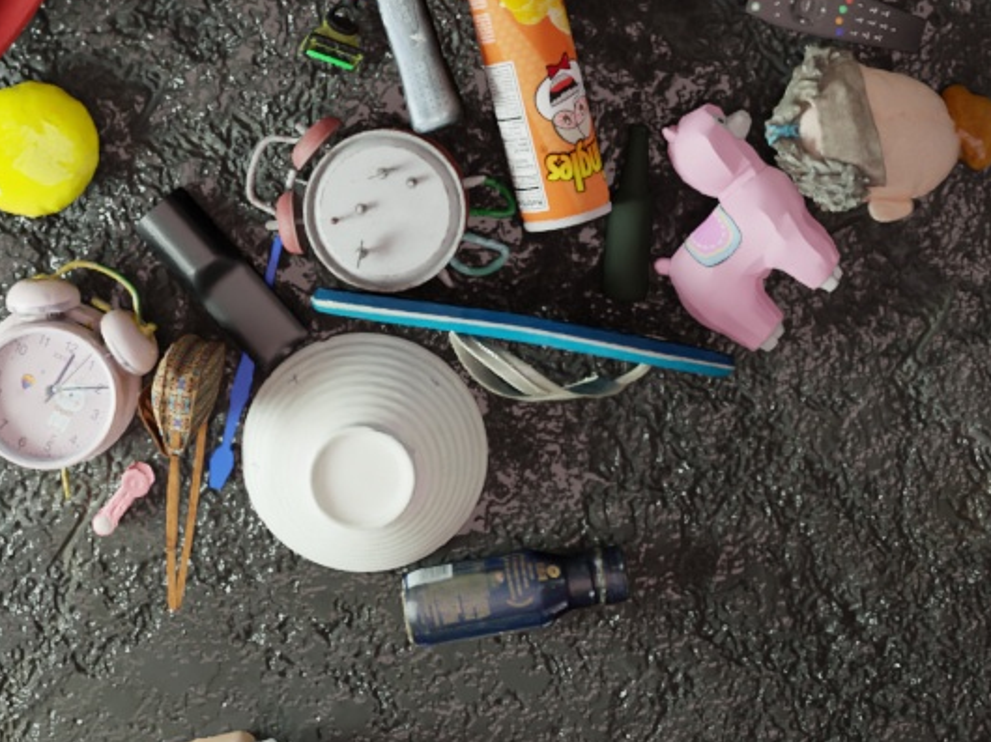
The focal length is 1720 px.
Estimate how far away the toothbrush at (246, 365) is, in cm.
122.3
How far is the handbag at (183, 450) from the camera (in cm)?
119.6
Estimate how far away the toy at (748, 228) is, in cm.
118.2
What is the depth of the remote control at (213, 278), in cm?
120.3
